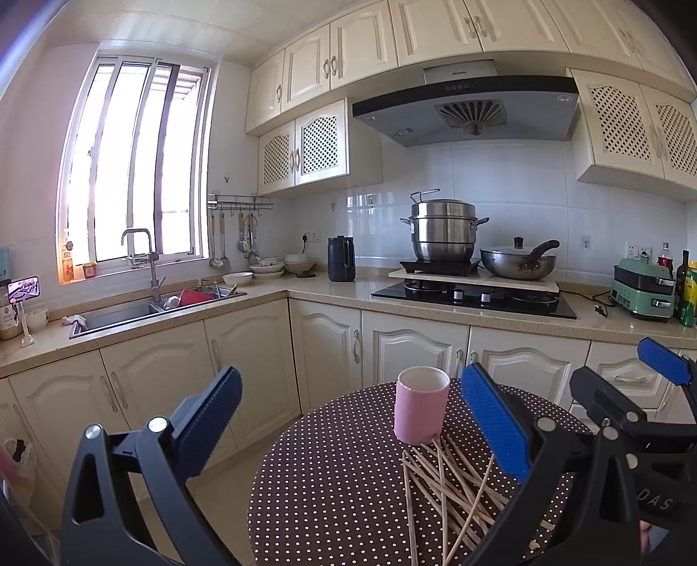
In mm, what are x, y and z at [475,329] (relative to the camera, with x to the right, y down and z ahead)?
(383, 117, 759)

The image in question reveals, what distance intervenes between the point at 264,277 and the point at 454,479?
1507 millimetres

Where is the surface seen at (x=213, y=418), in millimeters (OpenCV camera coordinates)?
(-53, 49, 85)

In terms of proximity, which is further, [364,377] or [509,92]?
[364,377]

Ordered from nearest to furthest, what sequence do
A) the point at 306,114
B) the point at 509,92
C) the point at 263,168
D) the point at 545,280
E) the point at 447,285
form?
the point at 509,92 → the point at 545,280 → the point at 447,285 → the point at 306,114 → the point at 263,168

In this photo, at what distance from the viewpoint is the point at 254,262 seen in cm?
164.3

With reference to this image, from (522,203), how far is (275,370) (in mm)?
1435

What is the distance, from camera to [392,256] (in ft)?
5.107

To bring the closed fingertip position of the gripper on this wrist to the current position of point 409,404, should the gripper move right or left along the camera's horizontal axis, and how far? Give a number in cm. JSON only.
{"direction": "right", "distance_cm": 8.6}

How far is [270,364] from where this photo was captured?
1.172 m

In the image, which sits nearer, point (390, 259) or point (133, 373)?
point (133, 373)

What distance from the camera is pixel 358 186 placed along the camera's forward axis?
5.129 feet

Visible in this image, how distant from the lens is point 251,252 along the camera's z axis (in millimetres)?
1662

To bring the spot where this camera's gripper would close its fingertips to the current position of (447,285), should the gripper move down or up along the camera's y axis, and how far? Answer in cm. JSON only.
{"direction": "up", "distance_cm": 5.7}

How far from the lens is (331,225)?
176.8 cm

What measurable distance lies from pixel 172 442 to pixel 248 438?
1274 mm

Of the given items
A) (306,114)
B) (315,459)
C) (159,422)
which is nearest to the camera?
(159,422)

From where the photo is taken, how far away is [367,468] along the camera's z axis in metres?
0.331

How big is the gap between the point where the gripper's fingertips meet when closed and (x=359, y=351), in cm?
93.9

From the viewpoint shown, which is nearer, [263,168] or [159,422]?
[159,422]

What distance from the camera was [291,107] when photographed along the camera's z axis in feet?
3.988

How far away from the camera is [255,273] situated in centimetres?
157.5

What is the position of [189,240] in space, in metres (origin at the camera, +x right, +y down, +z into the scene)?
(-0.982, -0.309, 1.398)

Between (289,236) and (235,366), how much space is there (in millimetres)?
1148

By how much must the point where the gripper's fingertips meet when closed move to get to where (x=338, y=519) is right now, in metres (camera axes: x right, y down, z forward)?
(-0.015, 0.244, 0.108)

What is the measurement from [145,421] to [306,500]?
807mm

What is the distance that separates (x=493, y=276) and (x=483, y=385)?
0.969 m
